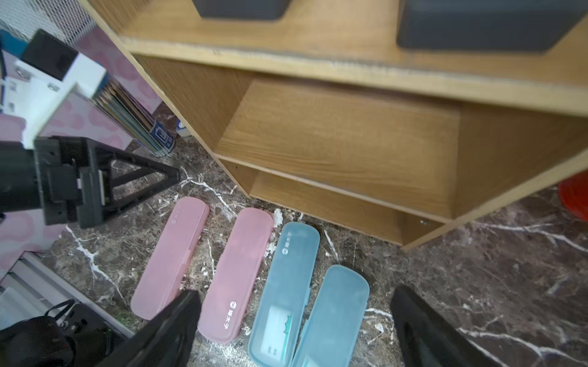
To fit around the pink case at column 158, row 287, the fingers should spread 7.8 centimetres.
The distance separating the pink case at column 158, row 287 and the black case at column 438, row 24 is roughly 49.4 centimetres.
